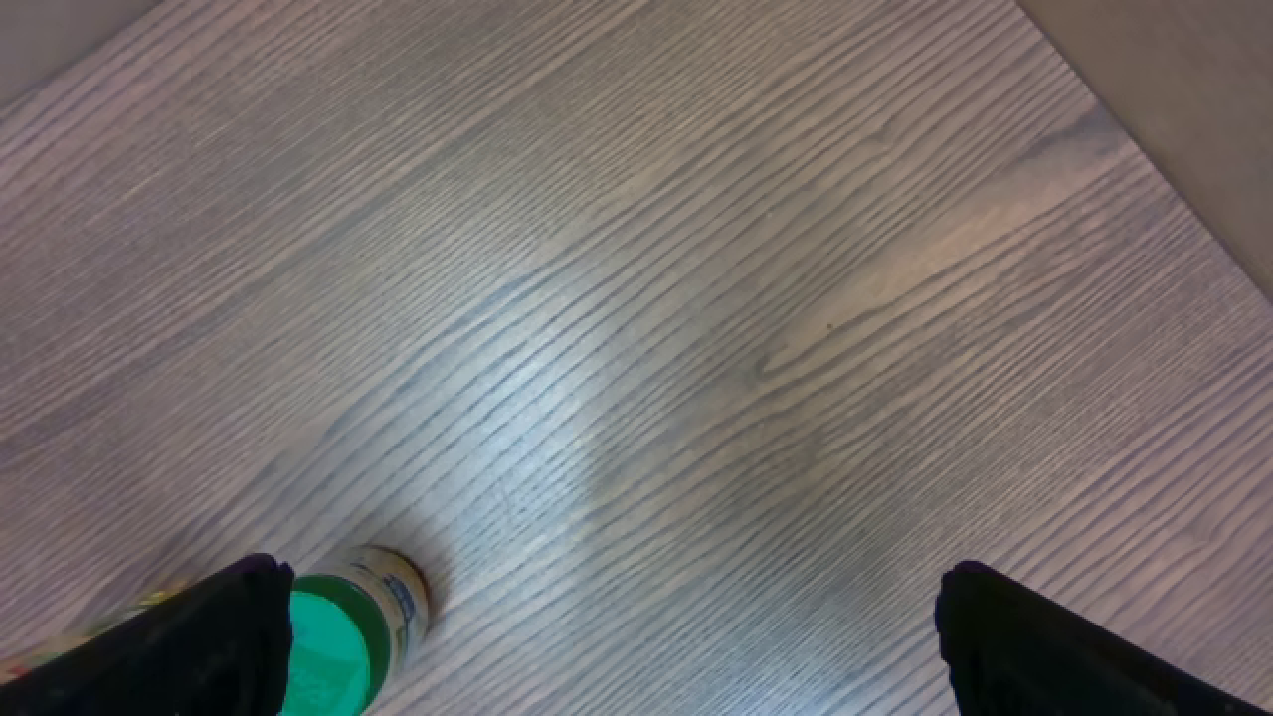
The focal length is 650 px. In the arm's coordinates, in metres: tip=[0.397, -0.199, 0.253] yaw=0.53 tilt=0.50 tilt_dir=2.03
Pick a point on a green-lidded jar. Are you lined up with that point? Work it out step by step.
Green-lidded jar: at (361, 599)
Going straight down, the gripper lands at: (614, 453)
Error right in the image: about -0.109 m
Error up in the image: about -0.058 m
Image right, in the arm's axes = (cos(yaw), sin(yaw)) = (cos(0.53), sin(0.53)) = (0.863, 0.506)
Image up, in the arm's axes = (-sin(yaw), cos(yaw)) = (-0.506, 0.863)
Move = error right * image right + error up * image up = -0.109 * (0.863, 0.506) + (-0.058) * (-0.506, 0.863) = (-0.065, -0.105) m
Goal = tip + move = (0.397, -0.199) + (-0.065, -0.105) = (0.332, -0.304) m
Length of the move = sqrt((-0.065)^2 + (-0.105)^2) = 0.123 m
Lined up (within 0.02 m)? 0.123 >= 0.02, so no
